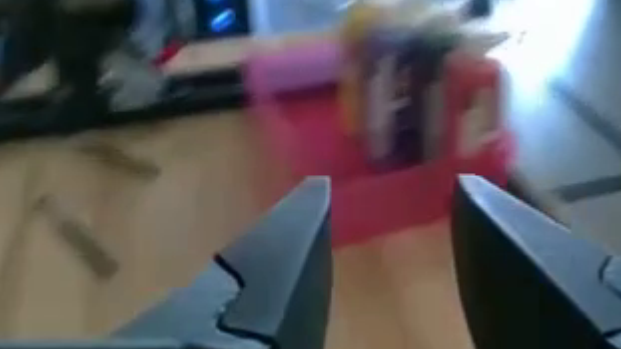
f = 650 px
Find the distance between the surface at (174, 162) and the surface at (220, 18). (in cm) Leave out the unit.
189.1
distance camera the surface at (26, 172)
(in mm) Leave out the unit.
650
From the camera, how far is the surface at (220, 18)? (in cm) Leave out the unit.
244.2
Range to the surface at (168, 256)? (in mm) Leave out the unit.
544
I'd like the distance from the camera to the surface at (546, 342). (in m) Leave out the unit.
0.072
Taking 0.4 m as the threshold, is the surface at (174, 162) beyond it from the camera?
Yes.
